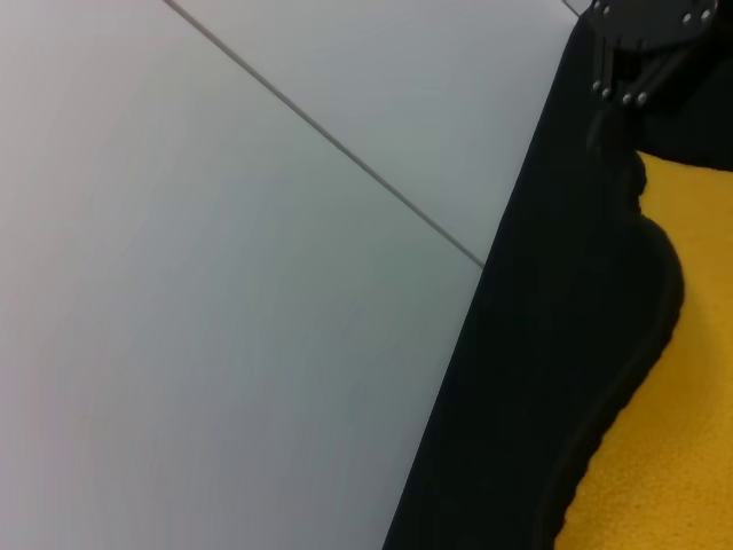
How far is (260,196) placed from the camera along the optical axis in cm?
43.8

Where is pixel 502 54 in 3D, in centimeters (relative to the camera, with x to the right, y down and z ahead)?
(12.2, -19.1, 59.7)

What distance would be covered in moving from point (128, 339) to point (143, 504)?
0.276 feet

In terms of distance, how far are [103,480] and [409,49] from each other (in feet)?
1.256

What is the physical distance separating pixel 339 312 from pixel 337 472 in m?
0.097

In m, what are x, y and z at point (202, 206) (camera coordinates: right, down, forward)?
(-0.094, -0.043, 0.417)

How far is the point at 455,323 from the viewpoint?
47.3 centimetres

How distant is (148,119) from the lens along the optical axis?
422 mm

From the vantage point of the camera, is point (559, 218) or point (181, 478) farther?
point (559, 218)

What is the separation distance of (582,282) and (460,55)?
0.780 ft

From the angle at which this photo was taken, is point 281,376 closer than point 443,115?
Yes

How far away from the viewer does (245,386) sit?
391 mm

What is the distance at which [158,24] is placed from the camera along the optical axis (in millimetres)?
450

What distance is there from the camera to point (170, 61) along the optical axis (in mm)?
444

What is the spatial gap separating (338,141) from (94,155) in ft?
0.528

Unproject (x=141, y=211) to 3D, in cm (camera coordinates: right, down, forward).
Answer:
(-12.4, -3.8, 39.9)

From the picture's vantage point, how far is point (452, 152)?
0.529 m

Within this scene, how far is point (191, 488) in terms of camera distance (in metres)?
0.360

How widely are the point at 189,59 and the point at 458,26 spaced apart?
0.801 ft

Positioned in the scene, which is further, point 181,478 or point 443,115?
point 443,115

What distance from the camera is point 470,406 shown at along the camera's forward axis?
429 millimetres
